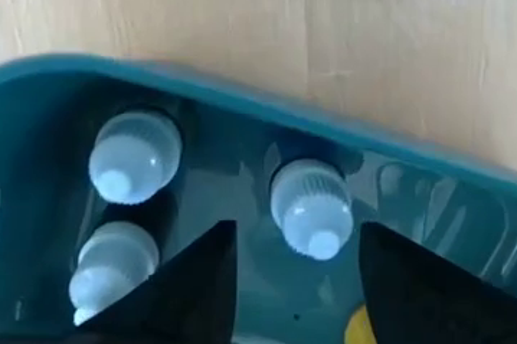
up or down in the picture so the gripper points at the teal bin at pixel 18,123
Up

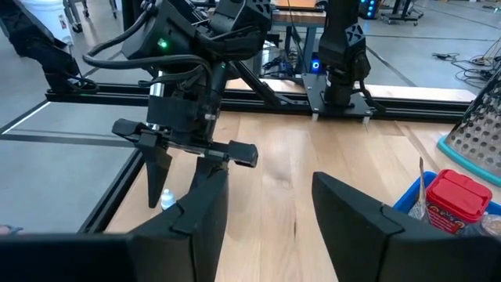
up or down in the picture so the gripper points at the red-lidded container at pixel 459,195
Down

